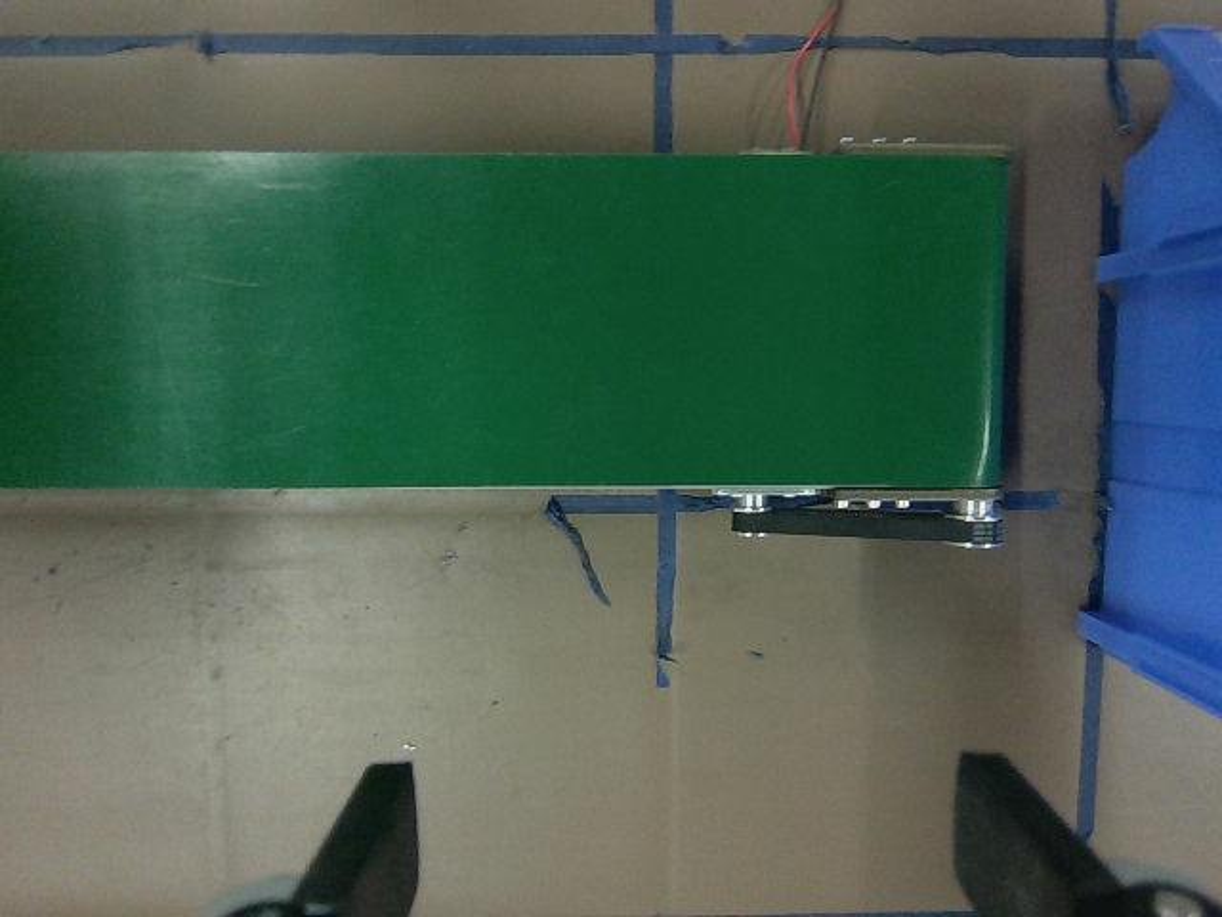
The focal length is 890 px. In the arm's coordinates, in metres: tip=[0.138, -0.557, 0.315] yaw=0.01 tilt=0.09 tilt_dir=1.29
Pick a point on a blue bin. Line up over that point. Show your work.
Blue bin: at (1156, 621)
Spot straight below the gripper: (624, 553)
Gap right in the image ≈ 0.257 m
Gap up in the image ≈ -0.034 m
Image right, in the arm's axes = (cos(yaw), sin(yaw)) = (cos(0.01), sin(0.01)) = (1.000, 0.010)
Image up, in the arm's axes = (-sin(yaw), cos(yaw)) = (-0.010, 1.000)
Move = gap right × image right + gap up × image up = 0.257 × (1.000, 0.010) + (-0.034) × (-0.010, 1.000) = (0.257, -0.031) m
Target = tip + move = (0.138, -0.557) + (0.257, -0.031) = (0.395, -0.588) m
Distance to move = √(0.257² + (-0.031)²) = 0.259 m
Lined up already (within 0.02 m)? 0.259 ≥ 0.02, so no
